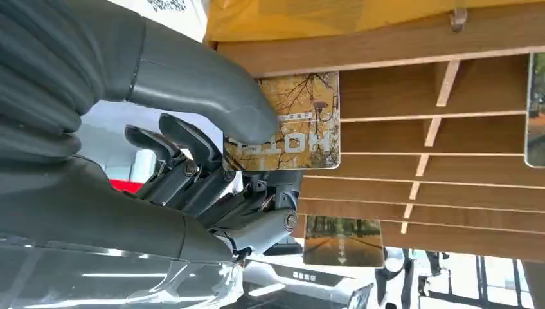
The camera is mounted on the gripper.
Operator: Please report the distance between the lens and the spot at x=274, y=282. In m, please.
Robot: 7.92m
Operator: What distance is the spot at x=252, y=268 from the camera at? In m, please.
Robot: 8.14m
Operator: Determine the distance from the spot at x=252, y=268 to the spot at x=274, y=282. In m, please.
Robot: 0.73m
